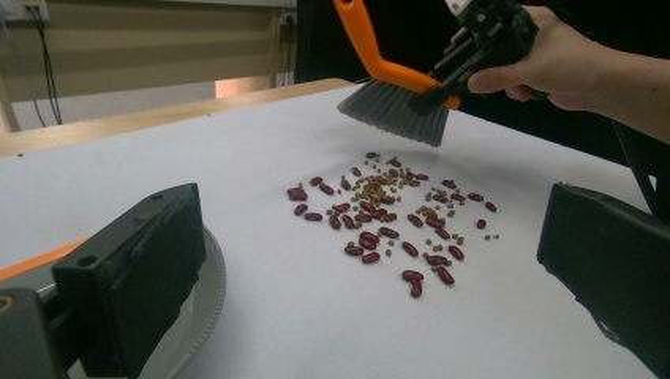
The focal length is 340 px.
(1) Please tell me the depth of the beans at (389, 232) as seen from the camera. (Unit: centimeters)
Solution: about 29.3 cm
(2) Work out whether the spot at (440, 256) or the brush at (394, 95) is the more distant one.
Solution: the brush at (394, 95)
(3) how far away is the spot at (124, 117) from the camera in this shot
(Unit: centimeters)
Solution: about 45.6 cm
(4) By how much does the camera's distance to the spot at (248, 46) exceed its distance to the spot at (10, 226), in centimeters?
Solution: about 143.5 cm
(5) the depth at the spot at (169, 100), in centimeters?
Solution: about 153.6 cm
